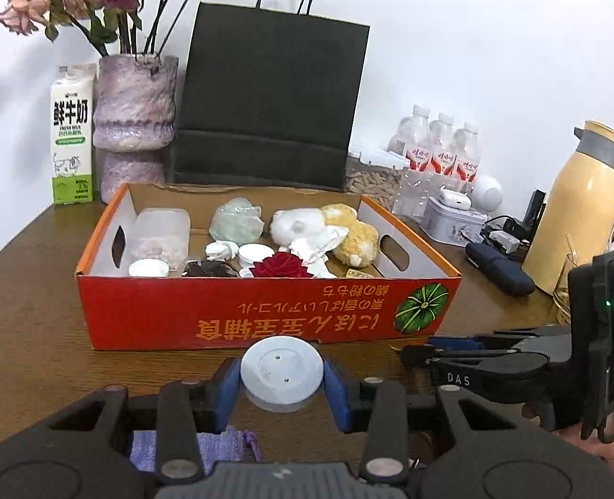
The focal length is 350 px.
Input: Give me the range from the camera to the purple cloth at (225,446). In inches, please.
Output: 6.9
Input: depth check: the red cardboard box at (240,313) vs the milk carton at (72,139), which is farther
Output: milk carton
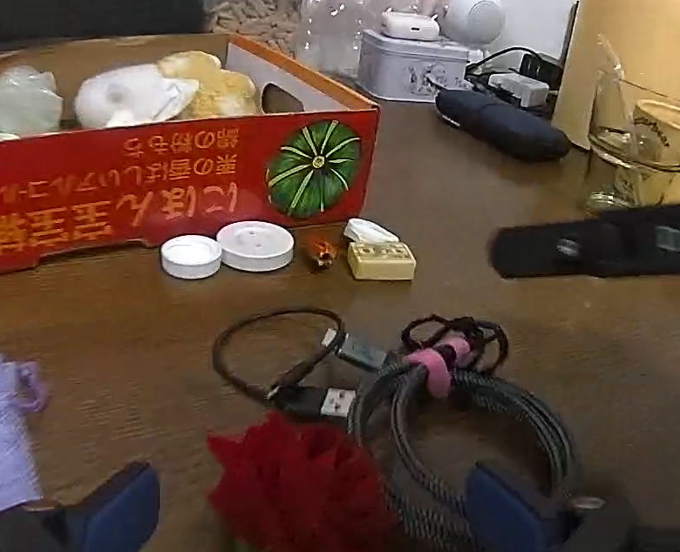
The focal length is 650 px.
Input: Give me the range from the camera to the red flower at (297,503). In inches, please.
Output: 6.4
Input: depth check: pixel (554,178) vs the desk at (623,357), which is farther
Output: pixel (554,178)
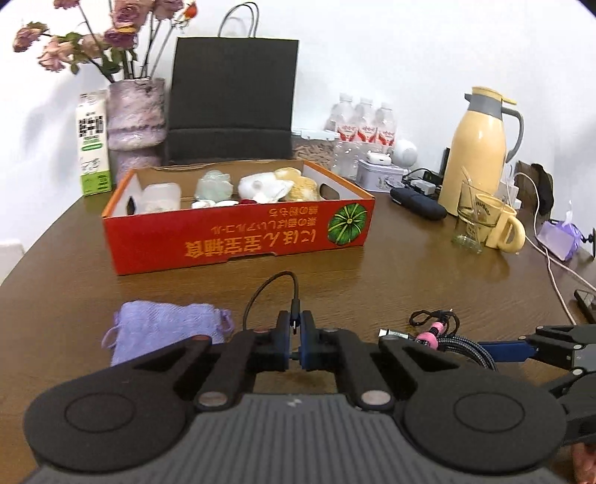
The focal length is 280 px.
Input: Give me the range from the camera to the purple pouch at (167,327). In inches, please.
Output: 7.8
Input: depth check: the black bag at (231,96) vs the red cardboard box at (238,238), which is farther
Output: black bag
